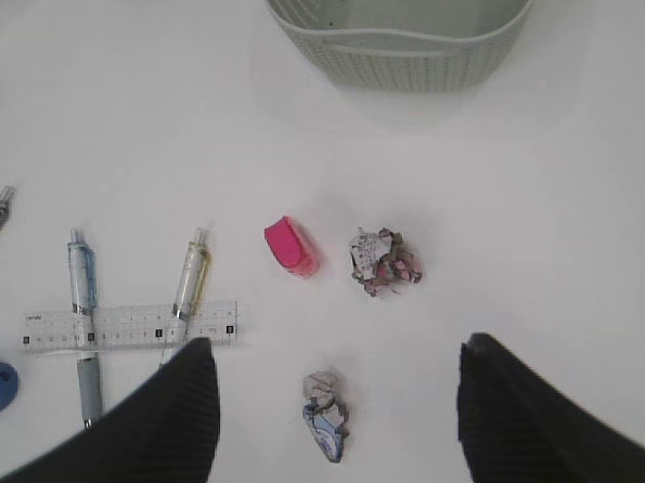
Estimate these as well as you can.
The approach depth from the fingertips to the small pink plastic pencil sharpener is about 19.2 cm.
The gap from the gripper tips to the ruler is around 28.5 cm.
Centering the tool tip on the small pink plastic pencil sharpener calls for a sideways translation of 2.2 cm to the left.
